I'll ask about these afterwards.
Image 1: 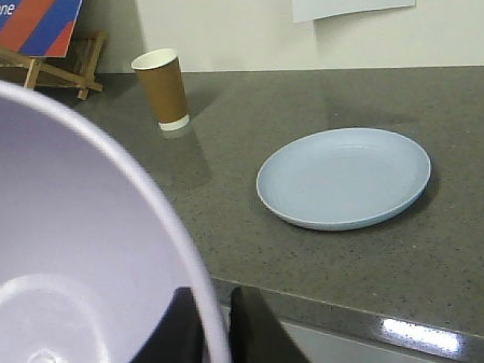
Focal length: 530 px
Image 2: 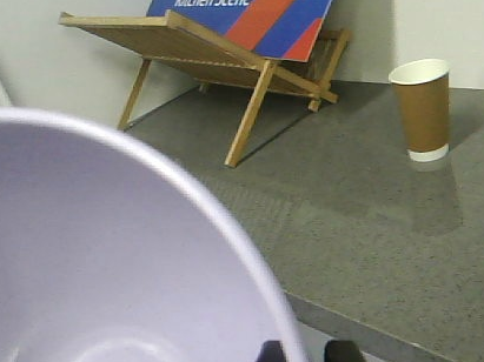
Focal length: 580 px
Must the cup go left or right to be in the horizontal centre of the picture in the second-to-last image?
Right.

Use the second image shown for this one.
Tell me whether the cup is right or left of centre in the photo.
Right.

